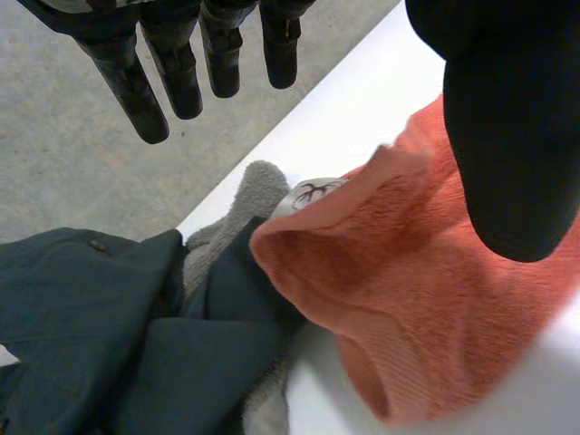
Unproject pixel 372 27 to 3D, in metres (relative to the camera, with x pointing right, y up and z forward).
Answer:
(0.150, 0.354, 0.648)

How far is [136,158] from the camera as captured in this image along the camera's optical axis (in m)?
0.57

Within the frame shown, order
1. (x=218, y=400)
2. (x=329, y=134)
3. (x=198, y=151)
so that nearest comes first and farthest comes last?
1. (x=218, y=400)
2. (x=329, y=134)
3. (x=198, y=151)

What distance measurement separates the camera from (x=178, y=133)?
1.897 feet

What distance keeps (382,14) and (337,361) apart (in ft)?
2.17

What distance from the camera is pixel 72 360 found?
19.9 cm

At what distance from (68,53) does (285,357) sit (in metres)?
0.53

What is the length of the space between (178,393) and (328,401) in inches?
3.05

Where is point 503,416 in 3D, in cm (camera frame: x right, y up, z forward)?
(7.6, -7.0, 12.6)

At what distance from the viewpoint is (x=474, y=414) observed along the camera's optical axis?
0.433 feet

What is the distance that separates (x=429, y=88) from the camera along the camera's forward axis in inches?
12.99

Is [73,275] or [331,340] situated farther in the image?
[73,275]

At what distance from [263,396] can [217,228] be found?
0.553 ft

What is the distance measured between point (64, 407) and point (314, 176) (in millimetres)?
270

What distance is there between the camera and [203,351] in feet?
0.61

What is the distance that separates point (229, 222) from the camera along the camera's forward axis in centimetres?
29.0

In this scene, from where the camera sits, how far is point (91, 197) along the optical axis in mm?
559

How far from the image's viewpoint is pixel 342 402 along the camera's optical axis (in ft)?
0.55

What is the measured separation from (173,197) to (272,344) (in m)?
0.47

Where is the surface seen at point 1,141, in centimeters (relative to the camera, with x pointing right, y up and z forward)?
(-41.0, 11.2, 49.9)

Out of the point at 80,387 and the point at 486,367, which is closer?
the point at 486,367

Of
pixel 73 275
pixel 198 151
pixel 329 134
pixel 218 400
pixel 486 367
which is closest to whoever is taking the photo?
pixel 486 367
